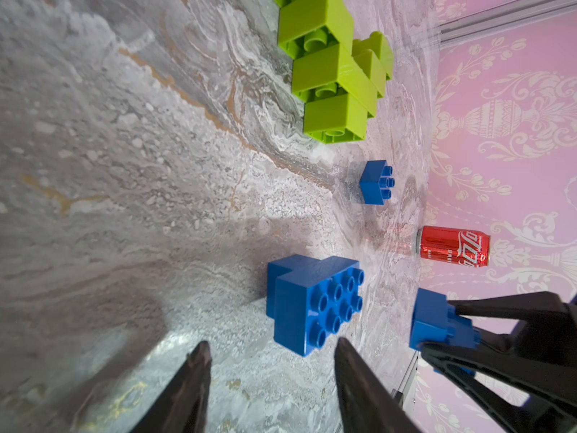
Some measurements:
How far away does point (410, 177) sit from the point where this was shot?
44.0 cm
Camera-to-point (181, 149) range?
9.7 cm
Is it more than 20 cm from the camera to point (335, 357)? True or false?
false
